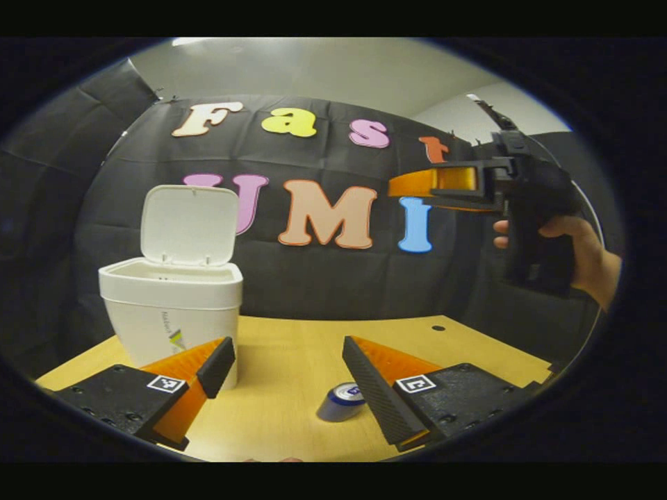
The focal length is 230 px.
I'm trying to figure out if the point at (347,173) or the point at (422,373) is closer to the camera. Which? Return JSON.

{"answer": "point at (422,373)"}

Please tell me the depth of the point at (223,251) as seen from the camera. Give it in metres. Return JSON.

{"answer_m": 0.387}

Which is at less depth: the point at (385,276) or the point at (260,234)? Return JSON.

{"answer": "point at (260,234)"}

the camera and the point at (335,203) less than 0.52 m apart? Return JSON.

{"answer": false}

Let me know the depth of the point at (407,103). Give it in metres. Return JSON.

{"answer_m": 1.545}

